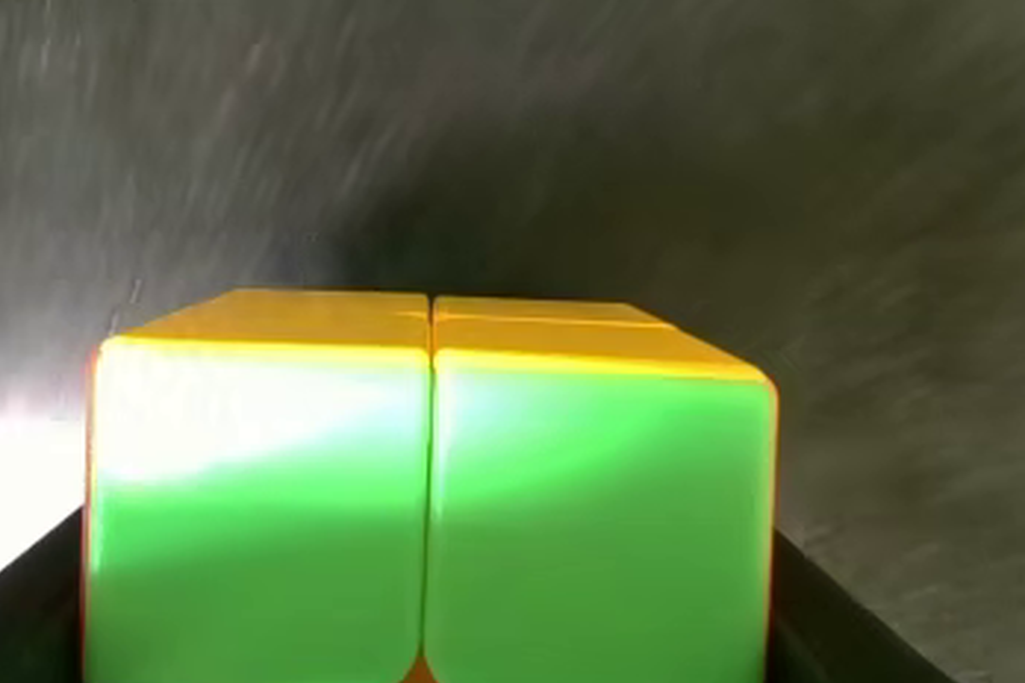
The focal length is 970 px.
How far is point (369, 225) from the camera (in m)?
0.15
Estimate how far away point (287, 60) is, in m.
0.15
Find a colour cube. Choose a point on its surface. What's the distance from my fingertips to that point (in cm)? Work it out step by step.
Where the fingertips would meet: at (425, 502), depth ≈ 9.9 cm
Colour cube: at (428, 507), depth ≈ 7.1 cm
Forward = object depth - fingertip depth = 7.1 - 9.9 = -2.8 cm
Right of the fingertips ≈ 0.0 cm
Down from the fingertips ≈ -0.8 cm
Distance = sqrt(forward^2 + right^2 + down^2) = sqrt((-2.8)^2 + 0.0^2 + (-0.8)^2) = 2.9 cm
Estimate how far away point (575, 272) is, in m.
0.15
